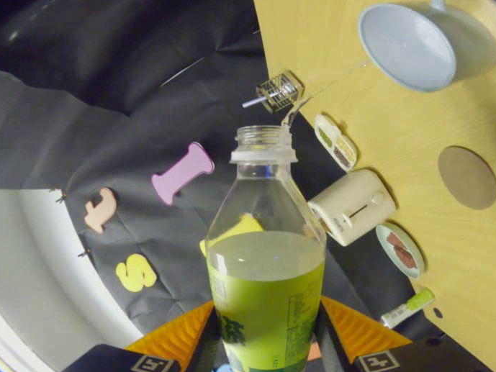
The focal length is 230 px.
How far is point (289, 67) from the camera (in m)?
0.575
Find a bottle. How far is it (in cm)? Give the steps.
Position in the image: (266, 235)
Opposite edges: (207, 259), (324, 259)
Span in the image = 324 - 207 = 117 px
Actual span ≈ 5.3 cm
Depth = focal length * actual span / span in the image = 230 * 5.3 / 117 = 10.4 cm
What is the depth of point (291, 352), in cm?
10.1
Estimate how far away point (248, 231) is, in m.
0.096
